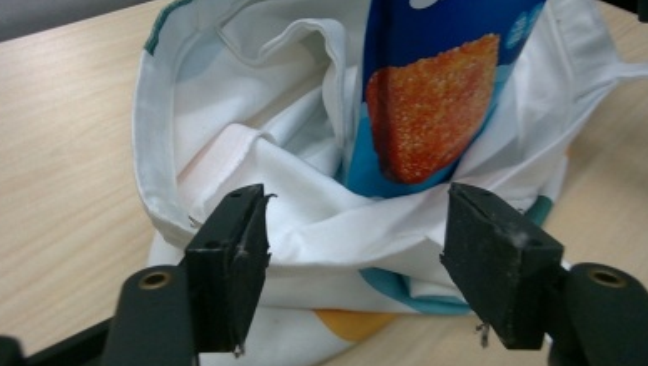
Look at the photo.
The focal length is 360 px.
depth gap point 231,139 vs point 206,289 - 15.2 cm
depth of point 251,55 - 23.8 cm
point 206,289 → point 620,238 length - 25.7 cm
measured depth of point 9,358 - 5.6 cm
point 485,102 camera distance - 18.3 cm
